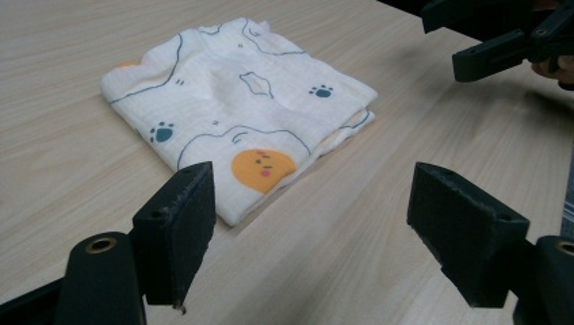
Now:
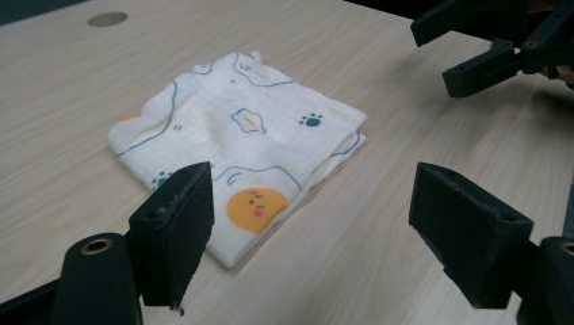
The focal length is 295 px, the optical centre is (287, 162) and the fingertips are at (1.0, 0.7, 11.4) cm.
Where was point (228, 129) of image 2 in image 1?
[236, 88]
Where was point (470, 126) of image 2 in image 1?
[474, 116]
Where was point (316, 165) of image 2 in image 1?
[326, 133]
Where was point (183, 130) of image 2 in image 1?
[186, 85]
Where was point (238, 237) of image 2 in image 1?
[243, 194]
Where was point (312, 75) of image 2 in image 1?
[322, 51]
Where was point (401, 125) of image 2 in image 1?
[408, 108]
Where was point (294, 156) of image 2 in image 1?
[305, 121]
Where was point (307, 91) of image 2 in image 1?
[319, 63]
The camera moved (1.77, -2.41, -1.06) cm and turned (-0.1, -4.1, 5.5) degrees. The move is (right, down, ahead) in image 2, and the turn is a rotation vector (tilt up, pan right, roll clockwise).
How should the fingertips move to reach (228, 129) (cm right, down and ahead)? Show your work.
In image 1: (236, 88)
Lens distortion: small
Without the rotation = (236, 88) rotated by (0.1, 4.1, -5.5) degrees = (251, 92)
Disparity in y = 92 - 129 = -37 px
Pixels from centre = 92 - 162 = -70 px
Depth = (focal length * move down - pixels from centre * move ahead) / disparity = (295 * (-2.41) - (-70) * (-1.06)) / (-37) = (-710.95 - 74.2) / (-37) = -785.15 / (-37) = 21.2 cm
Right of the camera = (x - centre x) * depth / focal length = (228 - 287) * 21.2 / 295 = -4.2 cm
Down from the camera = (y - centre y) * depth / focal length = (129 - 162) * 21.2 / 295 = -2.4 cm
Offset = (right, down, depth) - fingertips = (-4.2, -2.4, 21.2) - (1.0, 0.7, 11.4) = (-5.2, -3.1, 9.8) cm
Would closing now pinch that exact spot? no
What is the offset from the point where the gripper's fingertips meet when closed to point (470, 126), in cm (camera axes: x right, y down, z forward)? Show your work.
In image 1: (474, 116)
Lens distortion: small
Without the rotation = (474, 116) rotated by (0.1, 4.1, -5.5) degrees = (499, 94)
Disparity in y = 94 - 126 = -32 px
Pixels from centre = 94 - 162 = -68 px
Depth = (focal length * move down - pixels from centre * move ahead) / disparity = (295 * (-2.41) - (-68) * (-1.06)) / (-32) = (-710.95 - 72.08) / (-32) = -783.03 / (-32) = 24.5 cm
Right of the camera: about 15.4 cm
Down from the camera: about -3.0 cm
Offset = (right, down, depth) - fingertips = (15.4, -3.0, 24.5) - (1.0, 0.7, 11.4) = (14.4, -3.7, 13.1) cm
Would closing now pinch that exact spot? no
